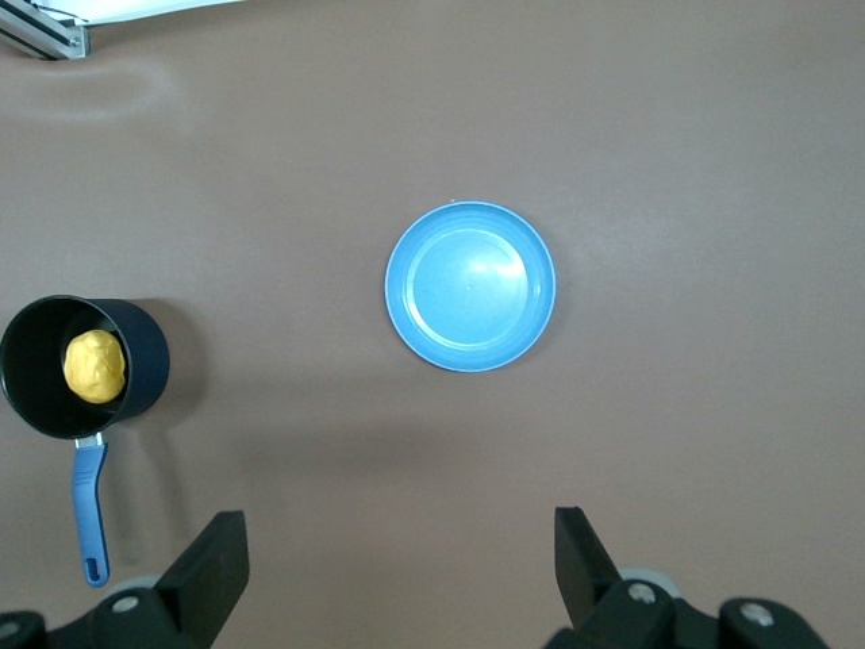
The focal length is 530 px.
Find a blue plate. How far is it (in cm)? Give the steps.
Location: (469, 280)
Edge pixels: (385, 286), (554, 286)
Span in the image = 554 - 385 = 169 px
Real span ~ 19.7 cm
Depth = focal length * real span / span in the image = 530 * 19.7 / 169 = 61.8 cm
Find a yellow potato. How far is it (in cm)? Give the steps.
Location: (95, 364)
Edge pixels: (94, 330), (94, 403)
Span in the image = 403 - 330 = 73 px
Real span ~ 8.8 cm
Depth = focal length * real span / span in the image = 530 * 8.8 / 73 = 63.9 cm
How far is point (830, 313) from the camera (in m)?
0.58
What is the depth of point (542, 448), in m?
0.63
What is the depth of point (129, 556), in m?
0.70
